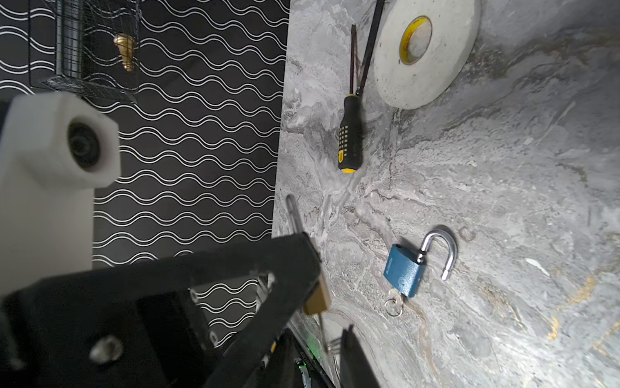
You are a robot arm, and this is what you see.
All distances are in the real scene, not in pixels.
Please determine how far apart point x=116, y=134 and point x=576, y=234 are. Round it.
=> 0.26 meters
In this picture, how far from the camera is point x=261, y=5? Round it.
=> 0.64 meters
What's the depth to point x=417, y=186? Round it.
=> 0.27 meters
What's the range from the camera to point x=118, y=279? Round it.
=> 0.08 meters
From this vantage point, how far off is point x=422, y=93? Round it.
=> 0.25 meters
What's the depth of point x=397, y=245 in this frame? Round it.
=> 0.28 meters
